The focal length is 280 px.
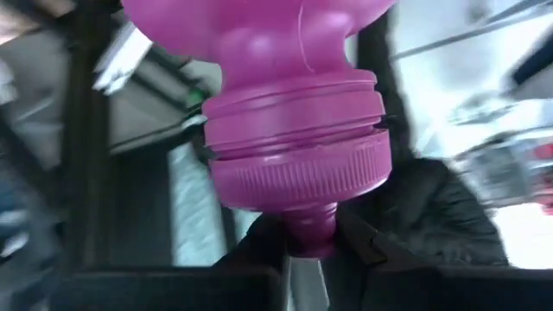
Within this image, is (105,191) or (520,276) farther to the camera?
(105,191)

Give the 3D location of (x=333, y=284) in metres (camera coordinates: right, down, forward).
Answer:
(0.015, 0.036, 0.079)

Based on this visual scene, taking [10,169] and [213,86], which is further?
[213,86]

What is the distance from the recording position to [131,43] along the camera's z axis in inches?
10.73

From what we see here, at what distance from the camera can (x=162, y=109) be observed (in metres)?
0.50

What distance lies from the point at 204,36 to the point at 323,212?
5.6cm

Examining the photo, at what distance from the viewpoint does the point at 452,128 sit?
193.0 centimetres

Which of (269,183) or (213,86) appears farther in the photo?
(213,86)

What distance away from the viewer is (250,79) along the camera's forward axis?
0.07 metres

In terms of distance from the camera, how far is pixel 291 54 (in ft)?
0.23

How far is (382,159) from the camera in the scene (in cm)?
7.5

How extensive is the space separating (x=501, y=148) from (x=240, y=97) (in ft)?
7.80

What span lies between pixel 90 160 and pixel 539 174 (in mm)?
2397

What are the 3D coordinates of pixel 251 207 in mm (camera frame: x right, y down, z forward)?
(-7, 13, 73)

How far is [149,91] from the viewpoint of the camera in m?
0.44

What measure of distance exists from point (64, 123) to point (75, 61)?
6.0 cm

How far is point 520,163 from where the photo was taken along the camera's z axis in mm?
1828

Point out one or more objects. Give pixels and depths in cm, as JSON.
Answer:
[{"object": "magenta squeeze bottle", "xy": [294, 112], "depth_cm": 6.7}]
